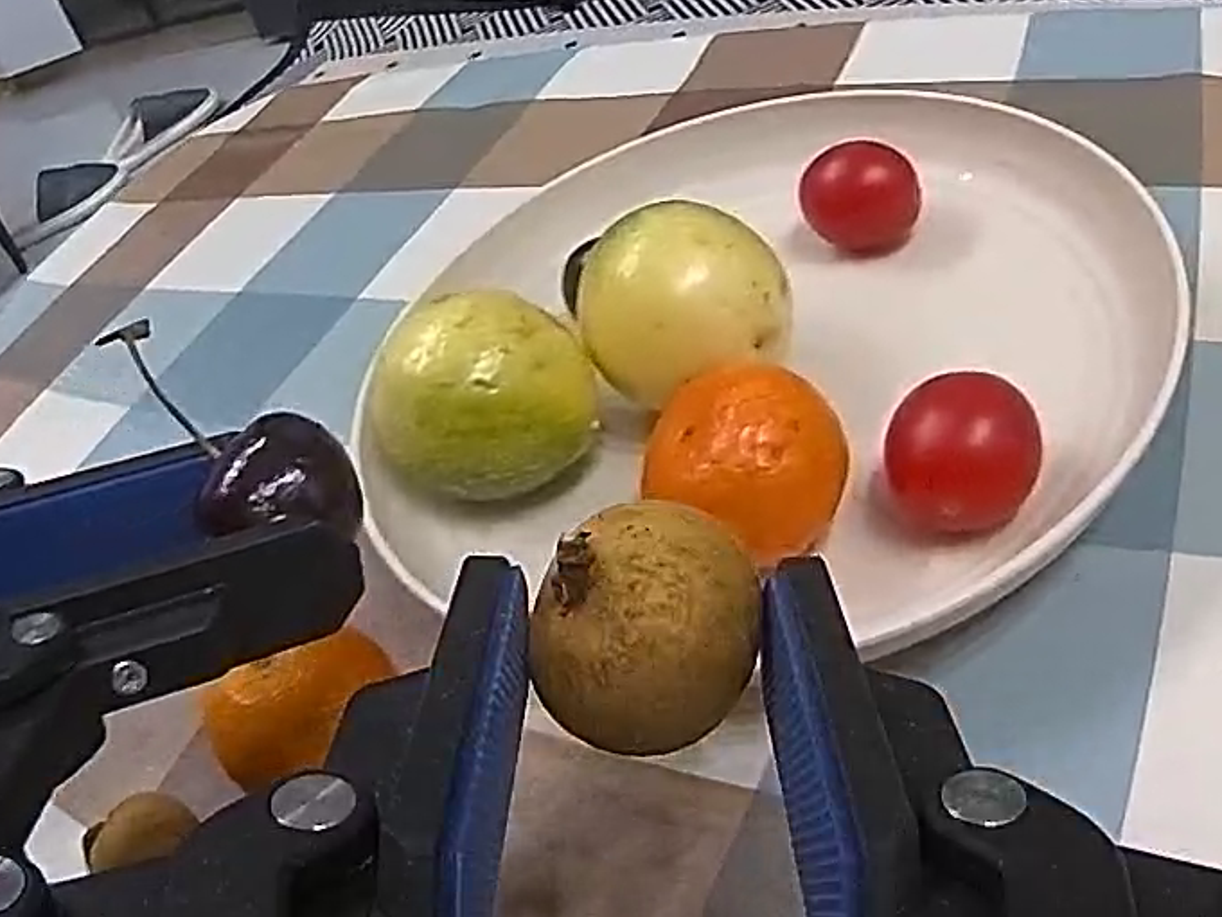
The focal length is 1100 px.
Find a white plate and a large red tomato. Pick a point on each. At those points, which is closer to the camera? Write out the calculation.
White plate: pixel (1041, 268), depth ≈ 26.0 cm
Large red tomato: pixel (962, 439), depth ≈ 19.7 cm
Depths: 19.7 < 26.0
Closer: large red tomato
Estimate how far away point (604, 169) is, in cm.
32.6
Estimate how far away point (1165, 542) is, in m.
0.20
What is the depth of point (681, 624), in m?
0.11
